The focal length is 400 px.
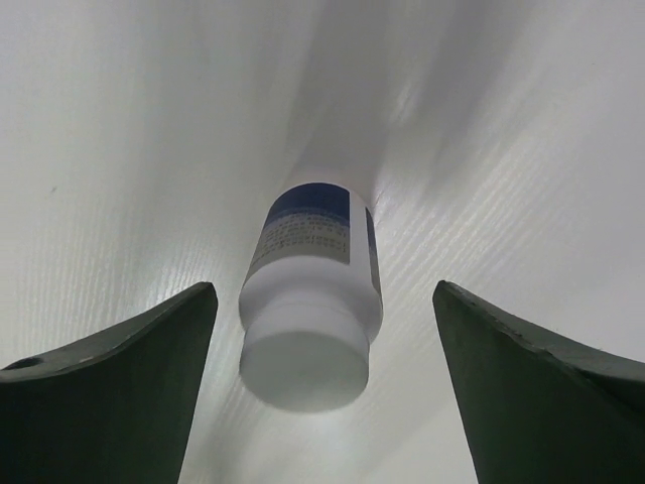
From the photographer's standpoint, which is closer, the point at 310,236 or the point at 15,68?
the point at 310,236

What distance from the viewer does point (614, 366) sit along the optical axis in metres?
0.069

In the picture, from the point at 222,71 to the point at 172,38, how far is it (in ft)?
0.067

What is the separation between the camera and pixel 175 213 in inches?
7.40

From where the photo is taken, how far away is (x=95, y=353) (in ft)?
0.267

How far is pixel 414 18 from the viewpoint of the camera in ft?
0.457

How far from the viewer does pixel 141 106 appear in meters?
0.160

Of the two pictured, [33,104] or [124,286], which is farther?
[124,286]

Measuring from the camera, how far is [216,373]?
0.832 ft

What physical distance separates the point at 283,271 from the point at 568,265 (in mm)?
153

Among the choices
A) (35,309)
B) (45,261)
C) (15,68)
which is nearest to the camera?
(15,68)

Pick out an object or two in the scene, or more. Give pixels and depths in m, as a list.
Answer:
- white-capped bottle (312, 292): 0.115 m

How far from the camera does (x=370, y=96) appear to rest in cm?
15.5

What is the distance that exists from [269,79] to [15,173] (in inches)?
5.05

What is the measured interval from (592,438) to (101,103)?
7.44 inches

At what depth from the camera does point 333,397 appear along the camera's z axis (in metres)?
0.123

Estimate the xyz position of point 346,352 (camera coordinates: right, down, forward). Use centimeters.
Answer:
(0.5, 3.0, 11.2)

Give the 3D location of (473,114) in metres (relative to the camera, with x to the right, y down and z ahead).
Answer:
(0.059, -0.052, 0.157)
